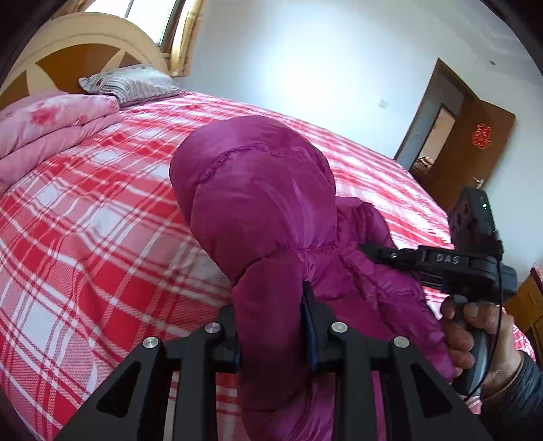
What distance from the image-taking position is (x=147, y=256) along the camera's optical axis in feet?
0.574

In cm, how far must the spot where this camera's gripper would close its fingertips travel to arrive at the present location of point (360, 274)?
10.9

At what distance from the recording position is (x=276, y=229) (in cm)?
10.4

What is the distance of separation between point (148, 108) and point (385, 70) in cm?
210.0

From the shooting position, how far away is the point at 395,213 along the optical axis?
0.455 metres

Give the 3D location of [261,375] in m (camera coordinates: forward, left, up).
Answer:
(0.079, 0.005, -0.065)

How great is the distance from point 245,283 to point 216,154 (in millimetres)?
76

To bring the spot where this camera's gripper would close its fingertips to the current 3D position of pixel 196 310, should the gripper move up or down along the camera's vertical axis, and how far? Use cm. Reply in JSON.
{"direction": "down", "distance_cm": 2.9}

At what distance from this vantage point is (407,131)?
5.729ft

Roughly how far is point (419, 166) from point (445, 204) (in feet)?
6.563

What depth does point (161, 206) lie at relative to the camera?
0.766 feet

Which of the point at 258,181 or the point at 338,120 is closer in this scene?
the point at 258,181

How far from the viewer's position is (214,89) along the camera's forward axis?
5.275ft

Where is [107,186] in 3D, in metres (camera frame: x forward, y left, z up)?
(0.225, 0.238, 0.067)

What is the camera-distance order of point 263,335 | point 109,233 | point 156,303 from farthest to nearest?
point 109,233 > point 156,303 > point 263,335

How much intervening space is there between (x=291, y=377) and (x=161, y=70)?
66.10 inches

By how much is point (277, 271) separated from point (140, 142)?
0.437 metres

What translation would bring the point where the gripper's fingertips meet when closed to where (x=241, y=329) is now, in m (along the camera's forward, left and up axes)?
(-0.048, 0.013, -0.007)

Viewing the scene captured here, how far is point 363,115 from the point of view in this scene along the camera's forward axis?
1710 mm

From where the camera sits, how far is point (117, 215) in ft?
0.646

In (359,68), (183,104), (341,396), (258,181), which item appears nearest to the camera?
(341,396)

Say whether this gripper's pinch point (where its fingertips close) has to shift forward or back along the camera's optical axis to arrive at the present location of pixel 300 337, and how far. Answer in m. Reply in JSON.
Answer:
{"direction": "back", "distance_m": 0.044}

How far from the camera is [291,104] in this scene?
5.585 feet

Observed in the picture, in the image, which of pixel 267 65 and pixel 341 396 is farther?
pixel 267 65

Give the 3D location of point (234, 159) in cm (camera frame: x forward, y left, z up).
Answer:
(11.2, 2.1, 4.1)

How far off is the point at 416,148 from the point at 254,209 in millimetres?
4370

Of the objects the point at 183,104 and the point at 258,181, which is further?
the point at 183,104
